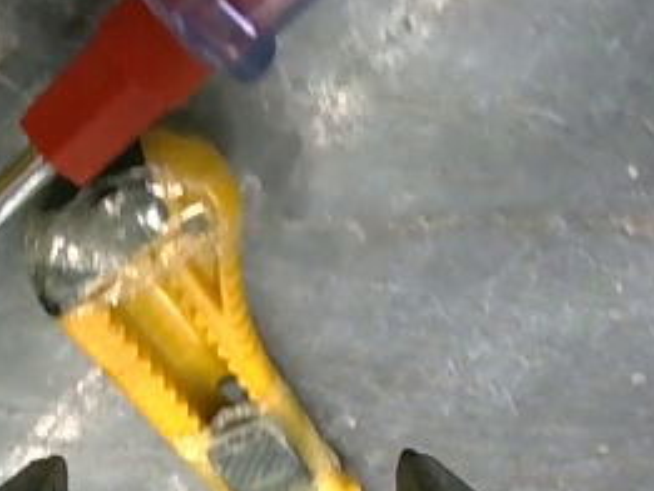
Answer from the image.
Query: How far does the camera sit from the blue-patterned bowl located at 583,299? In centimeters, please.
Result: The camera can't see the blue-patterned bowl from here.
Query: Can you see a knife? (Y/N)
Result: Y.
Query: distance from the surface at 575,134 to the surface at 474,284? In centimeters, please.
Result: Looks like 3.2cm.
